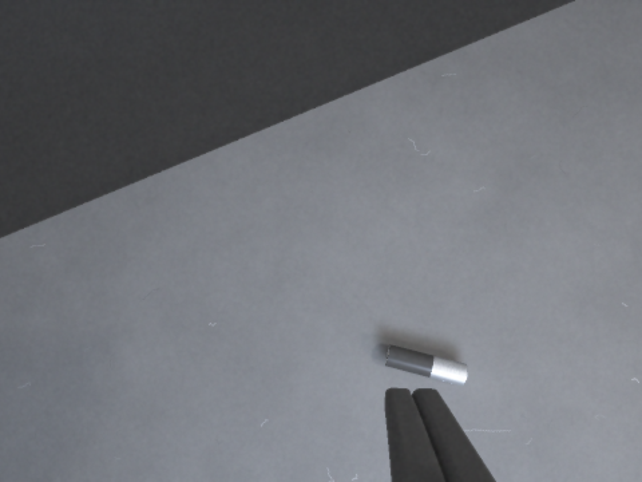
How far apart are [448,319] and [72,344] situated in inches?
10.55

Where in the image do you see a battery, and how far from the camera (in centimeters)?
[427, 364], 27.1 centimeters

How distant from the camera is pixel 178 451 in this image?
0.28m

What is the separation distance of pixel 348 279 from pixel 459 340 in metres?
0.09

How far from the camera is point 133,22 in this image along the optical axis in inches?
52.88

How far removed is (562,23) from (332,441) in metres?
0.38

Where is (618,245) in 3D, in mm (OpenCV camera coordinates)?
(207, 3, 297)

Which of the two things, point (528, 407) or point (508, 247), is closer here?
point (528, 407)

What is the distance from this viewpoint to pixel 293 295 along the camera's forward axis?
0.31 meters

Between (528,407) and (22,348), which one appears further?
(22,348)

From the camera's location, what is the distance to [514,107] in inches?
13.30

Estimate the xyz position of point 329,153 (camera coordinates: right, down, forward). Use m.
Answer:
(0.007, -0.069, 0.340)

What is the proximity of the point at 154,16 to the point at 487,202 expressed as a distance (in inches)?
54.53

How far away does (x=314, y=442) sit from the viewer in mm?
276

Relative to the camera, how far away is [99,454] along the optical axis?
0.28 metres

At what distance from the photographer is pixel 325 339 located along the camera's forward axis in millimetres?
295

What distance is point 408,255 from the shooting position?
0.31 metres
